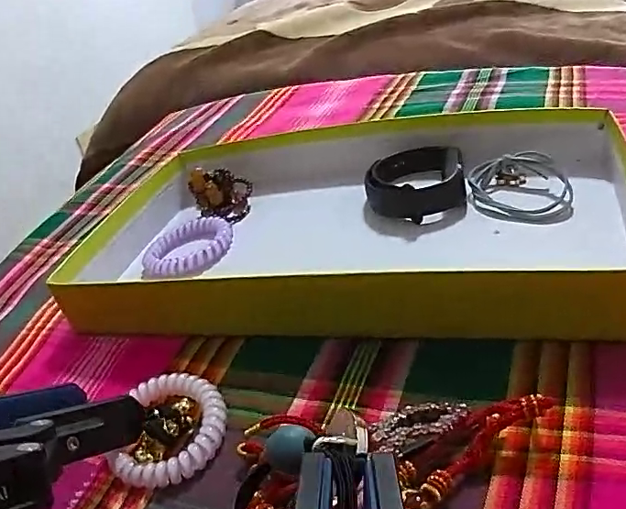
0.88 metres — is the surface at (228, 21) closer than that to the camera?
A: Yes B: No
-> B
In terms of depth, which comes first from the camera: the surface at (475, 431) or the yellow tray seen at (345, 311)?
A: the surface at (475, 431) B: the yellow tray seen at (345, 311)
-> A
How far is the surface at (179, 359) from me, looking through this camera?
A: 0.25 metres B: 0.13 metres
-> A
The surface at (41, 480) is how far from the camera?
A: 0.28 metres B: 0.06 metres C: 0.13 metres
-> C
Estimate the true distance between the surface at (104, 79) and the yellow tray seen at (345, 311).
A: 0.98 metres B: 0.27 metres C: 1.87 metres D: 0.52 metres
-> C
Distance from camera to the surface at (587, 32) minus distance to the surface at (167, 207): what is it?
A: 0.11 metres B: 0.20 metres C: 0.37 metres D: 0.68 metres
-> C
